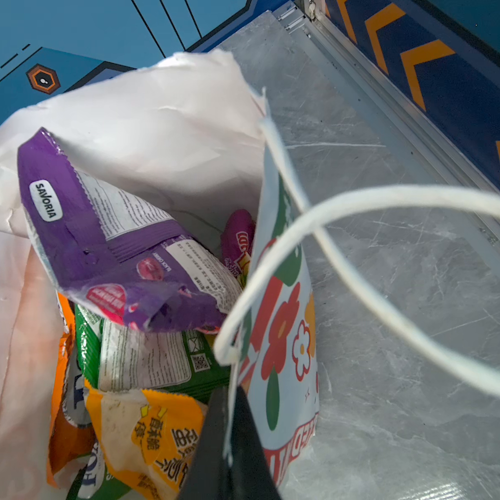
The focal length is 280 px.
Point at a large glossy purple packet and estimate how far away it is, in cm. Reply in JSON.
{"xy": [125, 263], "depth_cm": 12.5}
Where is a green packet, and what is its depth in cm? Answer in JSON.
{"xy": [127, 358], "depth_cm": 15.7}
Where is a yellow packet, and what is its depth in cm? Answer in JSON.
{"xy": [147, 424], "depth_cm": 13.2}
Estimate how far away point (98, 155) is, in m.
0.15
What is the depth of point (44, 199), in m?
0.13
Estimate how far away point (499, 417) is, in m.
0.24
